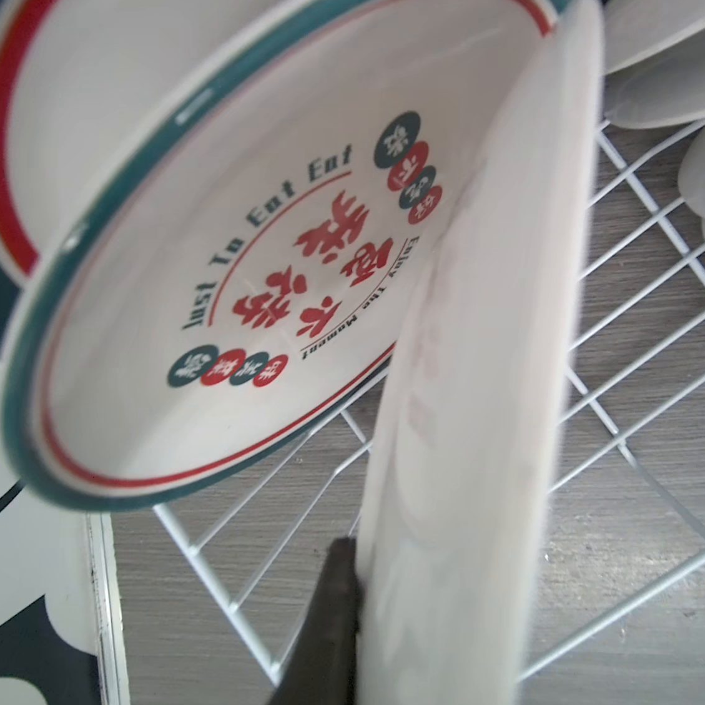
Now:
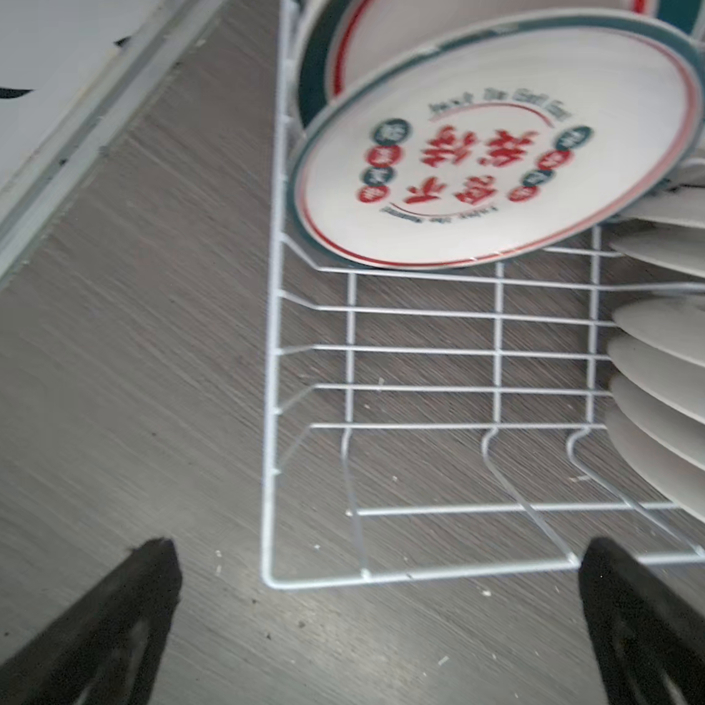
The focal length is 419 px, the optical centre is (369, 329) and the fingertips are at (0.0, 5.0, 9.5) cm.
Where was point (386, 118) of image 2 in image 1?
[166, 373]
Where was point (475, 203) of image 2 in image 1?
[385, 261]
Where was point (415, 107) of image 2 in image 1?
[174, 344]
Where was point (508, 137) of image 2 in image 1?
[320, 227]
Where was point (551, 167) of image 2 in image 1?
[417, 170]
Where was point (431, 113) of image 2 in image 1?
[201, 325]
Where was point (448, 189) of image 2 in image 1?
[337, 293]
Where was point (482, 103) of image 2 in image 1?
[233, 265]
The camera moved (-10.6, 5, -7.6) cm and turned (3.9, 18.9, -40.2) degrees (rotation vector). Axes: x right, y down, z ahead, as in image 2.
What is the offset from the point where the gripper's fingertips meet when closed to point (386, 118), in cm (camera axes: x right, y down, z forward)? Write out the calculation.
In image 1: (166, 373)
Lens distortion: small
With the camera's turn undone = (166, 373) rotated by (-3.9, -18.9, 40.2) degrees = (-17, 181)
Shift in x = -17 - 386 = -403 px
Pixels from centre = -17 - 369 = -386 px
Depth = (focal length * move right - pixels from centre * move ahead) / shift = (419 * (-10.6) - (-386) * (-7.6)) / (-403) = (-4441.4 - 2933.6) / (-403) = -7375 / (-403) = 18.3 cm
Right of the camera ≈ 0.7 cm
Down from the camera ≈ -8.6 cm
From the fingertips = (right, down, depth) - fingertips = (0.7, -8.6, 18.3) - (0.0, 5.0, 9.5) = (0.7, -13.6, 8.8) cm
Between the fingers? no
